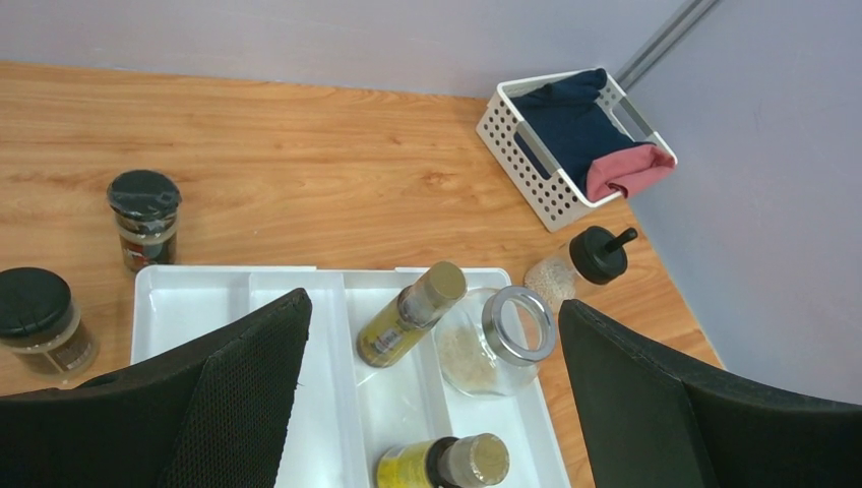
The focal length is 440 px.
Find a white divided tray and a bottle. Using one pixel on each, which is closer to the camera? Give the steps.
White divided tray: pixel (369, 409), depth ≈ 38.8 cm
Bottle: pixel (399, 325), depth ≈ 33.8 cm
Comparison: 33.8 < 38.8
Closer: bottle
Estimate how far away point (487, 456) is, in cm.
25.3
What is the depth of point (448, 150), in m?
0.605
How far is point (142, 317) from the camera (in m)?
0.334
